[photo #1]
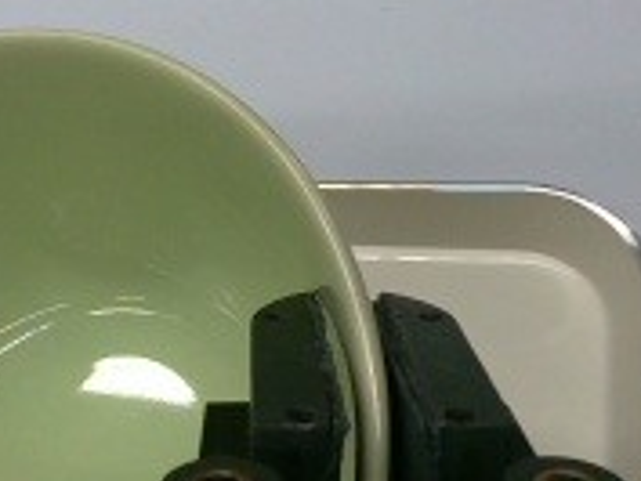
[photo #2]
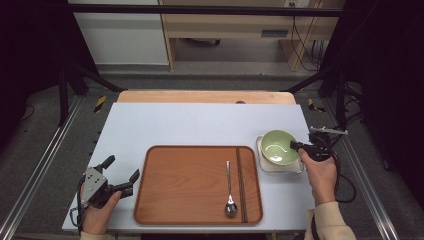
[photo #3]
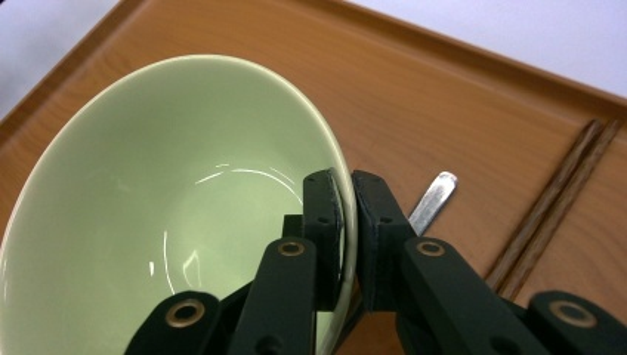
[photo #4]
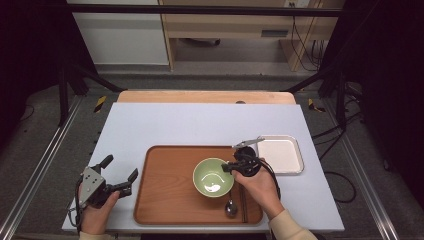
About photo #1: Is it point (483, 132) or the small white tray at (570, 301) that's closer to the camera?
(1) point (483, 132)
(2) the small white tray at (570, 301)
2

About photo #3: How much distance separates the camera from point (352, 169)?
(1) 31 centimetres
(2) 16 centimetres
2

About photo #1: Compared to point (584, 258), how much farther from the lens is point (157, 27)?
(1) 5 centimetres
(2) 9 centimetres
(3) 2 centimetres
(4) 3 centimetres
2

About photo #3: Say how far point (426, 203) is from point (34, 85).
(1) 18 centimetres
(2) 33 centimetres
2

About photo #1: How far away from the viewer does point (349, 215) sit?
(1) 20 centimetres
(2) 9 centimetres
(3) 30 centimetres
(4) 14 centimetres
1

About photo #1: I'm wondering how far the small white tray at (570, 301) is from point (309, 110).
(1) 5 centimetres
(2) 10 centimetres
2

